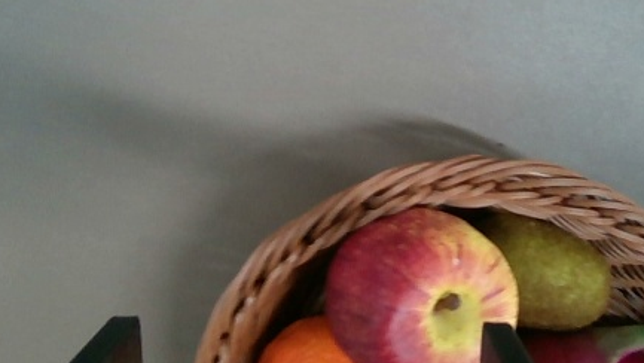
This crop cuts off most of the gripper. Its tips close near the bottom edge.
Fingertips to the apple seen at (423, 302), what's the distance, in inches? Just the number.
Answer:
2
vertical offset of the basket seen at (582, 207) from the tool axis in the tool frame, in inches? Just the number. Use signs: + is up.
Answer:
1
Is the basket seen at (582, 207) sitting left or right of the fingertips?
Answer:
right
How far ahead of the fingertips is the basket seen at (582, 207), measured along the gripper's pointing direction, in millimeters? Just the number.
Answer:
82
